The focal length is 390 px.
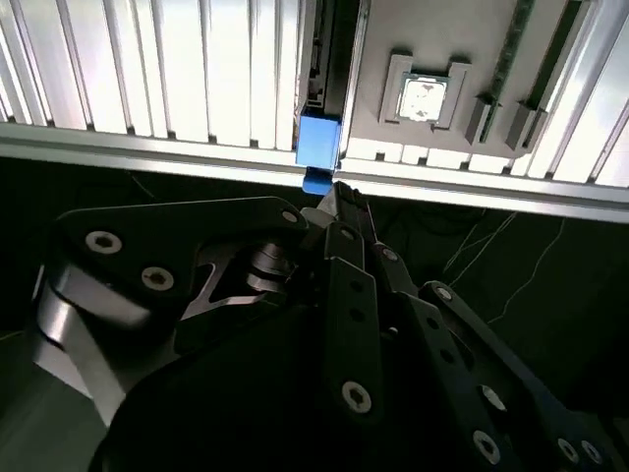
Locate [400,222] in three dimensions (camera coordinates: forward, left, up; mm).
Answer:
(1345, -302, 39)

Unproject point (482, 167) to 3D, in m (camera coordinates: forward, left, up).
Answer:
(0.360, -0.157, 0.062)

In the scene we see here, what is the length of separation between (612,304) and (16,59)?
1878 millimetres

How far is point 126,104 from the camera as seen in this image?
35.4 centimetres

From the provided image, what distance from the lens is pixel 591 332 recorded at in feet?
5.188

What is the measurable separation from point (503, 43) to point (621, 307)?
1658 mm

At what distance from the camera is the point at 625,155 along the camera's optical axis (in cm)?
34.3

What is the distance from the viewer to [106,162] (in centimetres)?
38.5

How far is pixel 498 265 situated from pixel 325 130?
1419mm

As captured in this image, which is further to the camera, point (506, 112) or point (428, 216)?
point (428, 216)

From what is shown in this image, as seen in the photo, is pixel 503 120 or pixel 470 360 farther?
pixel 503 120

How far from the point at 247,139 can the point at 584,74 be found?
0.288m

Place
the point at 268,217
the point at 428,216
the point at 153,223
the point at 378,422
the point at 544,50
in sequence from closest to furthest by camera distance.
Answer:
the point at 378,422, the point at 153,223, the point at 268,217, the point at 544,50, the point at 428,216

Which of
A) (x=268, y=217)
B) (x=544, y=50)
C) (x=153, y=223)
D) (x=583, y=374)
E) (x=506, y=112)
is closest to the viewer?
(x=153, y=223)

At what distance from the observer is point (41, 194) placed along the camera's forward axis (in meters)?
1.407

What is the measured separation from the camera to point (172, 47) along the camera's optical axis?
32.3cm

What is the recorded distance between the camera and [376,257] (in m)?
0.126

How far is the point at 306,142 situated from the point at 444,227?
1.242m

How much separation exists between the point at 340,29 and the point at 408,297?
12.8 cm

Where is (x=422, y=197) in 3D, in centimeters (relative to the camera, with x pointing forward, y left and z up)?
(38.1, -10.7, 3.6)

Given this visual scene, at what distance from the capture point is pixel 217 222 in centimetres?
9.8

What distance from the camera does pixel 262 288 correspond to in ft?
0.365

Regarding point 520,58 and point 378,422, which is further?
point 520,58
